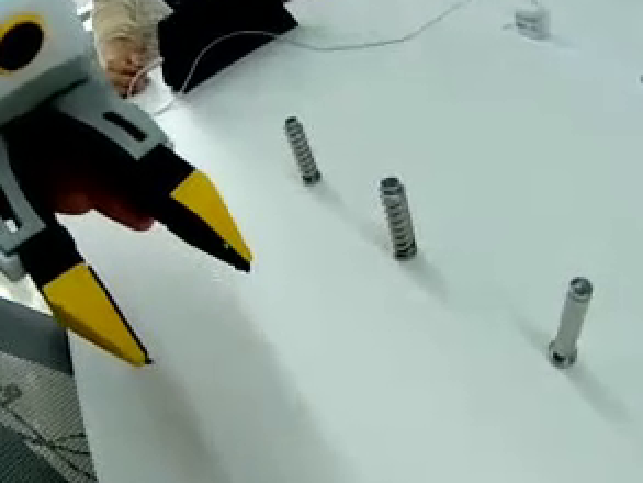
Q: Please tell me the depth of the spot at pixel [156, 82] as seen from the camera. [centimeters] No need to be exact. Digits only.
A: 72
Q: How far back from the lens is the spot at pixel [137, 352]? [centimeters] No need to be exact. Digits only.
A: 16
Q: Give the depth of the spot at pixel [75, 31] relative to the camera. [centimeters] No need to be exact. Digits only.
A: 17
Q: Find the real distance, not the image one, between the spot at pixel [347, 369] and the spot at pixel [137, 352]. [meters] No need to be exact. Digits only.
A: 0.13
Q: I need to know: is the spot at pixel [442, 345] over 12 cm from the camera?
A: Yep
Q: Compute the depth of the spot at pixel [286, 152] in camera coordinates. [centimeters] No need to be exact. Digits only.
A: 42
